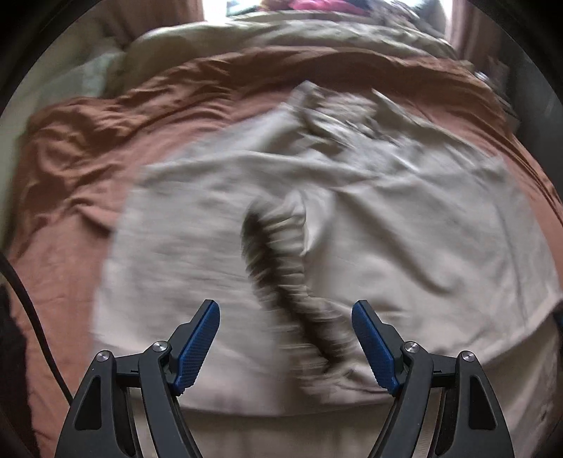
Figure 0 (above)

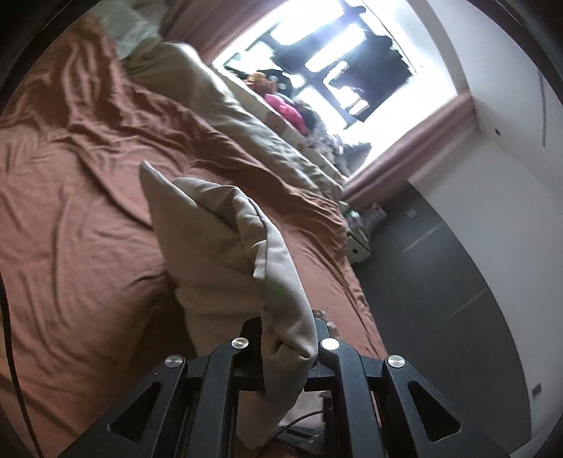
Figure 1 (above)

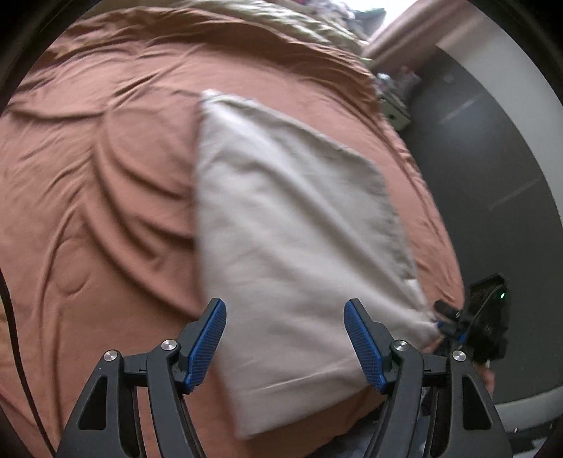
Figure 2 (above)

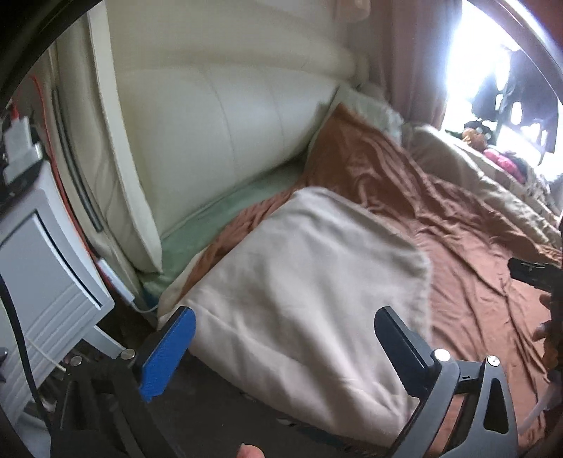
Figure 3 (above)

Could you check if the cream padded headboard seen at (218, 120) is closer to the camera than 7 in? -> No
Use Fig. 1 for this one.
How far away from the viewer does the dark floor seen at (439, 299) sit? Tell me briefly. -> Around 50 in.
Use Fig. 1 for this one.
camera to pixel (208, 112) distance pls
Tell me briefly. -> 31 in.
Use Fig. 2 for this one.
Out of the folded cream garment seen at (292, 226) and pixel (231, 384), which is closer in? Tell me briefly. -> Going with pixel (231, 384).
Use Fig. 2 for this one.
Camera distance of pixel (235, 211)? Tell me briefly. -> About 7 in.
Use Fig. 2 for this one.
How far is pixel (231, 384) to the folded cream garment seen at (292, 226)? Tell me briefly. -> About 6 in.
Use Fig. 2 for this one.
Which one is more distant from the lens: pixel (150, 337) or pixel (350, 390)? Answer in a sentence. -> Pixel (350, 390) is the more distant one.
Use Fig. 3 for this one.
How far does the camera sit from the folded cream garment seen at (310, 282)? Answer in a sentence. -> I'd estimate 10 in.
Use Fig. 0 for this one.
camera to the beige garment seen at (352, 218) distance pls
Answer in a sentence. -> I'd say 7 in.
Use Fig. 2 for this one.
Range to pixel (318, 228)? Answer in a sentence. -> It's about 9 in away.
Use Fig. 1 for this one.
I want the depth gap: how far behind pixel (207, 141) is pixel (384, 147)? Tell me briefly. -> Approximately 43 in.
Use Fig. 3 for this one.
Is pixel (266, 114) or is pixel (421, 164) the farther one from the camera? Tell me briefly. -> Pixel (421, 164).
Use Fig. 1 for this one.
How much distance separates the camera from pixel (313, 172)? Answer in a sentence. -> It's roughly 45 in from the lens.
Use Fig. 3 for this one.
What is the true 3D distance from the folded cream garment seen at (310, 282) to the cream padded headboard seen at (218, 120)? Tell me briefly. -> Looks like 15 in.
